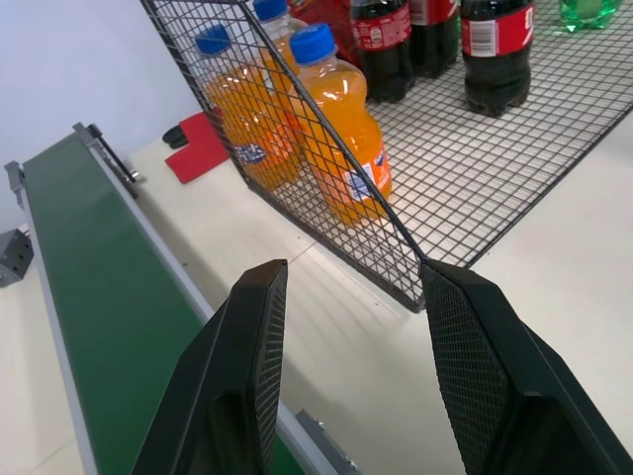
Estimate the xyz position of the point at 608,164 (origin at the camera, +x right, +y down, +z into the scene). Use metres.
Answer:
(0.224, -0.057, 0.296)

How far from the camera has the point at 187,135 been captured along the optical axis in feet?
1.87

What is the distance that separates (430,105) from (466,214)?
174mm

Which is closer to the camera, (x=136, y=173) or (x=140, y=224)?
(x=140, y=224)

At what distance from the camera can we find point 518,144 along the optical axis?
345 millimetres

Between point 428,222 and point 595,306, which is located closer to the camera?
point 595,306

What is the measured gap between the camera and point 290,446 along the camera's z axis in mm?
168

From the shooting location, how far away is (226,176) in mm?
481

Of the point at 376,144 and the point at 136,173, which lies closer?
the point at 376,144

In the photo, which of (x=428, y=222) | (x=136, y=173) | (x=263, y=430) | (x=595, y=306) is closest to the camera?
(x=263, y=430)

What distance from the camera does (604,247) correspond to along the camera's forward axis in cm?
25.5

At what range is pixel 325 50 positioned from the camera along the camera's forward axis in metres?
0.26

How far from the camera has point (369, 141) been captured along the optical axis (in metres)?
0.29

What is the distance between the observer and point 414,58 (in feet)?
1.47

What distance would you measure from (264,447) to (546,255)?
0.845 feet

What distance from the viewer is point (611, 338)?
0.714 ft

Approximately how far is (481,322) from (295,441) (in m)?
0.13

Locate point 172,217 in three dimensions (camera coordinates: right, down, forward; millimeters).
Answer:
(-167, -25, 454)

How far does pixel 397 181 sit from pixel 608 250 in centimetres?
17.3

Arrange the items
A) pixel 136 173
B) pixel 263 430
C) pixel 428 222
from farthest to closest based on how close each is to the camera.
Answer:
pixel 136 173
pixel 428 222
pixel 263 430

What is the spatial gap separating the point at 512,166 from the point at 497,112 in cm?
7.9

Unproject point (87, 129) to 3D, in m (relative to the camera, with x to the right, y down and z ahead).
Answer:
(-0.325, -0.156, 0.549)

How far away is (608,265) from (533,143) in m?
0.14
